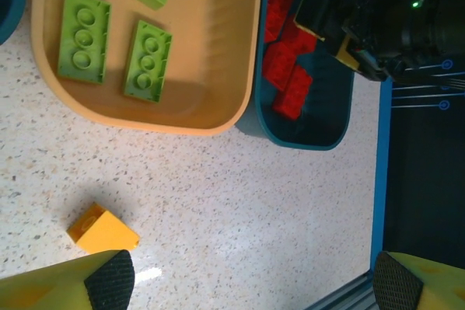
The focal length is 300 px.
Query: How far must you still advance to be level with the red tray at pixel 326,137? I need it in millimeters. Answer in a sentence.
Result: Along the gripper's pointing direction, the red tray at pixel 326,137 lies ahead of the fingertips by 281 mm.
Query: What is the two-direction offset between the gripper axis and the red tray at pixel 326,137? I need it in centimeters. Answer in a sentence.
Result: The in-plane displacement from the gripper axis to the red tray at pixel 326,137 amounts to 9.1 cm right and 7.8 cm down.
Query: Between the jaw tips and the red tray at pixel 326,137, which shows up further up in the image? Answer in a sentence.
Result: In the image, the red tray at pixel 326,137 appears further up.
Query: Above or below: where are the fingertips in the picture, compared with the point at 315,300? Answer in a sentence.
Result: The fingertips appear above the point at 315,300 in the picture.
